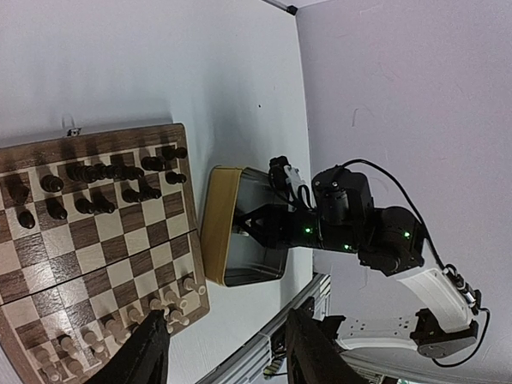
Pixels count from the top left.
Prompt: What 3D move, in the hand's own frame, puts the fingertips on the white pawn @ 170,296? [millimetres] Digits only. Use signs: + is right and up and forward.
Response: -78, -209, 190

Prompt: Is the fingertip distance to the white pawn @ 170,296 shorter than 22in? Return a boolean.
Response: True

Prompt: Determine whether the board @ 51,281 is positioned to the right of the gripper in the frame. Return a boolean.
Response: False

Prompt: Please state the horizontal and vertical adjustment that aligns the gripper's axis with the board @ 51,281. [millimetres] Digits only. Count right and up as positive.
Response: -180, -116

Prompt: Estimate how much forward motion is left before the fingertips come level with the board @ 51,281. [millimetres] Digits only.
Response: 113

